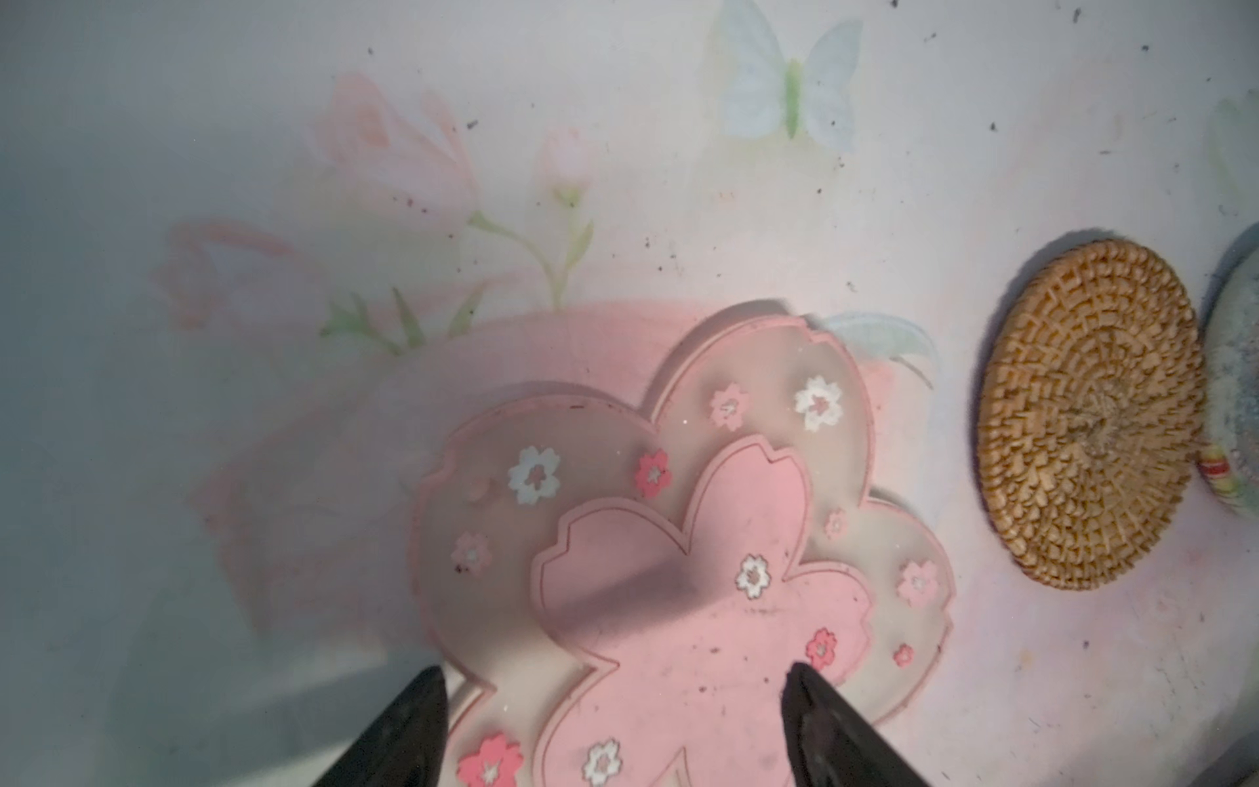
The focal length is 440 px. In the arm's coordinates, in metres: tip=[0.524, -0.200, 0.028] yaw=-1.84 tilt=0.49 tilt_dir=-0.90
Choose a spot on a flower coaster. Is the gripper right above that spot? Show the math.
Flower coaster: pixel (680, 545)
Spot straight below the gripper: (604, 639)
Offset right in the picture ≈ 0.020 m
Offset up in the picture ≈ 0.019 m
Picture right, in the arm's axes = (cos(yaw), sin(yaw)) = (cos(-1.84), sin(-1.84)) = (-0.266, -0.964)
Picture up, in the arm's axes = (-sin(yaw), cos(yaw)) = (0.964, -0.266)
Move = offset right * picture right + offset up * picture up = 0.020 * (-0.266, -0.964) + 0.019 * (0.964, -0.266) = (0.013, -0.024) m
Goal = tip + move = (0.524, -0.200) + (0.013, -0.024) = (0.537, -0.224) m
Distance to move = sqrt(0.013^2 + (-0.024)^2) = 0.027 m
Lined up (within 0.02 m)? 0.027 >= 0.02, so no
